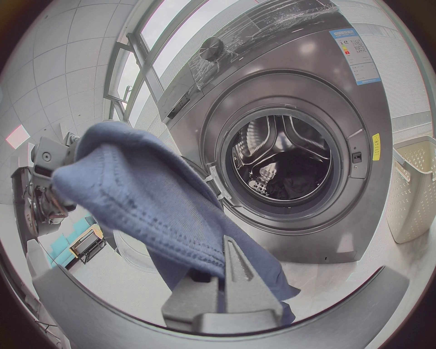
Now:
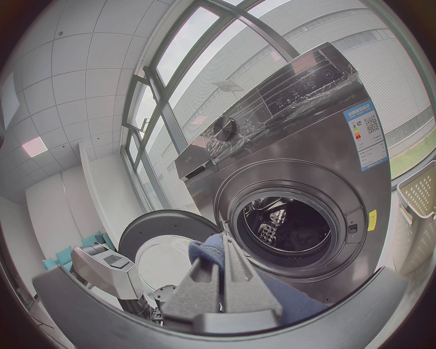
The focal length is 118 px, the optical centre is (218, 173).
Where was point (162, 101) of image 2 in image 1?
[146, 65]
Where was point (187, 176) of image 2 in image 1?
[169, 115]
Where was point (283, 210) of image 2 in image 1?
[273, 164]
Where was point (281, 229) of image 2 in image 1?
[272, 181]
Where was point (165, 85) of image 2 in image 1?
[149, 49]
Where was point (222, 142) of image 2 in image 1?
[208, 62]
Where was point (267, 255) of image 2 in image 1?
[260, 205]
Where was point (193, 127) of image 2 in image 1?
hidden
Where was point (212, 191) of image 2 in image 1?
[197, 126]
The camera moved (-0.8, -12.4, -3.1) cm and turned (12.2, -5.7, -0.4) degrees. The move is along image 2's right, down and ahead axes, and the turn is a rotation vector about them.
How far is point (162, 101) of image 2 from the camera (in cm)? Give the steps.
Match in image 1: (146, 65)
Lens distortion: too large to triangulate
Estimated depth ≈ 146.9 cm
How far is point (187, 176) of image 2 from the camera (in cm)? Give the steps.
Match in image 1: (169, 115)
Lens distortion: too large to triangulate
Estimated depth ≈ 42.9 cm
